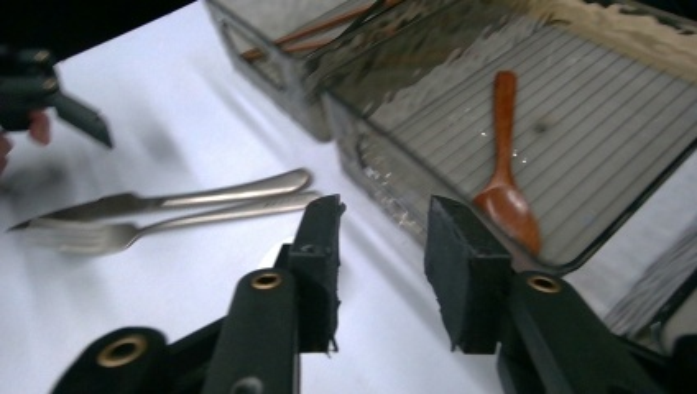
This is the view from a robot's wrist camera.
| depth separation the point at (421, 339) to the point at (377, 214) | 46 mm |
| the point at (377, 214)–the point at (623, 248) distance | 140 mm |
| Distance (the point at (283, 115), the point at (272, 199)) | 87 mm |
| farther object (the point at (272, 199) | the point at (125, 96)) | the point at (125, 96) |
| the point at (283, 115) depth value | 297 mm |
| distance from camera to the point at (623, 248) | 197 mm |
| the point at (306, 61) z-depth | 212 mm |
